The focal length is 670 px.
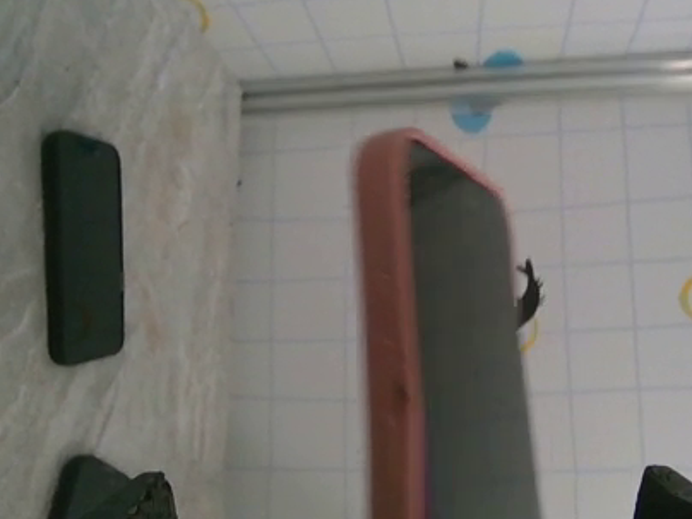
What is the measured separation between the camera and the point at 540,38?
2.369 feet

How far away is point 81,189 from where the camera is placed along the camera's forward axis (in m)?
0.45

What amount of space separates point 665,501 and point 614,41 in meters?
0.74

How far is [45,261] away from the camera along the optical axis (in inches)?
16.84

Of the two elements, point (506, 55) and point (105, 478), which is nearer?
point (105, 478)

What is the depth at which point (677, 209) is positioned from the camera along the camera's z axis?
0.73 metres

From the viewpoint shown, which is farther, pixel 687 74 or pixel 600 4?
pixel 687 74

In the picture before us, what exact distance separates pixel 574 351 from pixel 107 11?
559 millimetres

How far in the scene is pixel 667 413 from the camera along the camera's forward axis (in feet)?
2.28

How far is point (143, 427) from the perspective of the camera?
0.54 meters

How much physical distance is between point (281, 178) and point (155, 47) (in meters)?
0.28

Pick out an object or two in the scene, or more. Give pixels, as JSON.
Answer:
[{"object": "case", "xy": [394, 410]}]

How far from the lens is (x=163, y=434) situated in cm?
57.0

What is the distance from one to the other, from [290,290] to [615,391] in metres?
0.39

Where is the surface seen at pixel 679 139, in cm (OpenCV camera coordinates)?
(38.4, -13.9, 74.9)

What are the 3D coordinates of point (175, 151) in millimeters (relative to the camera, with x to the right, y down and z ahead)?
(-151, -96, 612)

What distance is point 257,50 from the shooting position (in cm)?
76.2

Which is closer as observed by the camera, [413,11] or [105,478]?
[105,478]
